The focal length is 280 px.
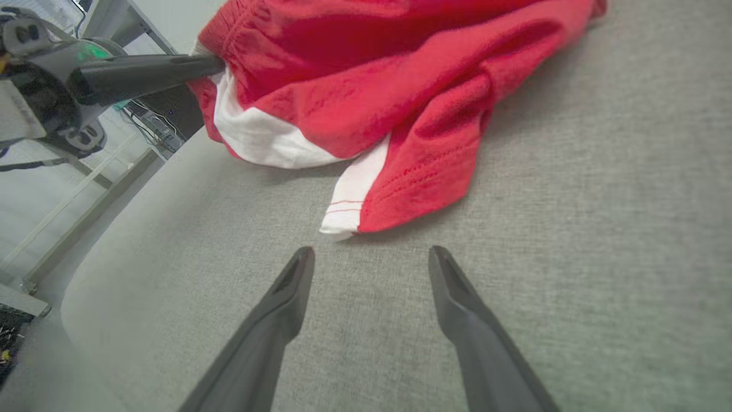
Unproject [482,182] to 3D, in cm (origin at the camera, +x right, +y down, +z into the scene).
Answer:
(5.1, -2.0, 12.1)

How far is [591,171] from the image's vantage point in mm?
99

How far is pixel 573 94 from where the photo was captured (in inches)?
4.83

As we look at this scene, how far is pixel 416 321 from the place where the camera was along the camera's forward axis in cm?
10.6

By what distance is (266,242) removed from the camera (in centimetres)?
17.5

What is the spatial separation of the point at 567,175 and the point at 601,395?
72mm

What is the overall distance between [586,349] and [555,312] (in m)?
0.012

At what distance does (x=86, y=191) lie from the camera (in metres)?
1.907

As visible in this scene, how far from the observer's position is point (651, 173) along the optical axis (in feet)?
0.291

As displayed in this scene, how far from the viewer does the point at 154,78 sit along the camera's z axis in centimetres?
17.2

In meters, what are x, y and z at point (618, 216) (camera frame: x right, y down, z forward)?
(0.081, -0.004, 0.087)

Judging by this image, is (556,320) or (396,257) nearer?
(556,320)

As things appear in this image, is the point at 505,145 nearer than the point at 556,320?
No

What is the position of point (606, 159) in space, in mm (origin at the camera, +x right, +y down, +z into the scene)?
(87, -25, 99)

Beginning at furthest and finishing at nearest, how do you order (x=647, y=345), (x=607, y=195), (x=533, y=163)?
(x=533, y=163) → (x=607, y=195) → (x=647, y=345)

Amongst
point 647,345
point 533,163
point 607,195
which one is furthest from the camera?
point 533,163

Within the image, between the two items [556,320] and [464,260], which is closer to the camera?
[556,320]

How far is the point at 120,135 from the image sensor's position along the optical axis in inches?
82.13

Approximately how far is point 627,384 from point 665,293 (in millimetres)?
27

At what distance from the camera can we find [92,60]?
0.168m

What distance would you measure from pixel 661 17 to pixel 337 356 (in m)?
0.220

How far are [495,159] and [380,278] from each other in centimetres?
7.3
